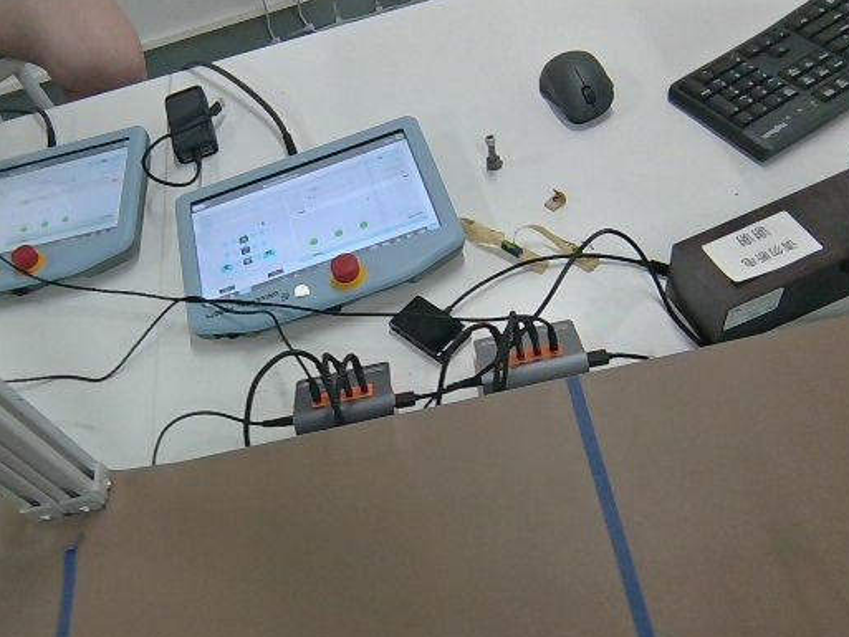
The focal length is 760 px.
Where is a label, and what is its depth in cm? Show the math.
Location: (775, 240)
Edge pixels: (717, 265), (804, 230)
Span in pixels = √((804 - 717)² + (265 - 230)²) = 94 px
Real span ≈ 7.9 cm
Distance = focal length · real span / span in pixels = 760 · 7.9 / 94 = 63.9 cm
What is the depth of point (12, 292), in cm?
91.4
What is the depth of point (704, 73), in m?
0.832
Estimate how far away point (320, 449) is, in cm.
59.2
